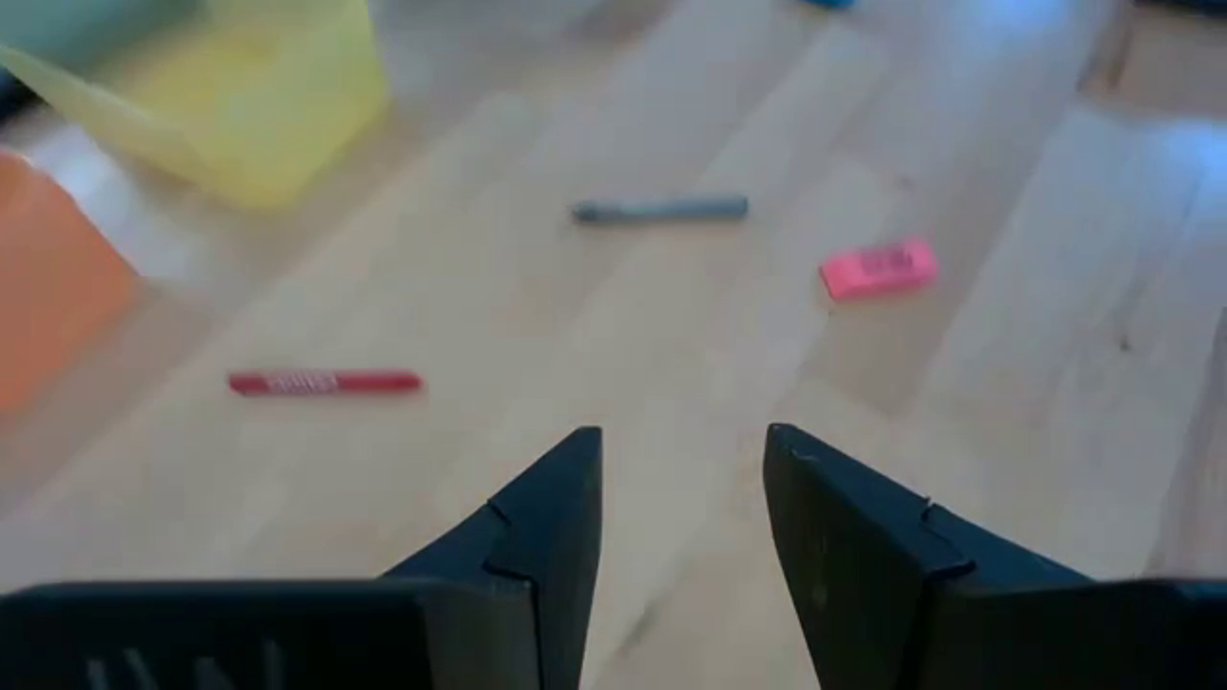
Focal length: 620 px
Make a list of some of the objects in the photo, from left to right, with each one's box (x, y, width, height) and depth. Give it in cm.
yellow plastic container: [0, 0, 389, 207], 29.0 cm
orange plastic container: [0, 151, 136, 261], 28.4 cm
red crayon: [228, 370, 194, 27], 28.1 cm
gray marker: [571, 196, 179, 28], 31.5 cm
pink eraser: [821, 238, 118, 63], 28.9 cm

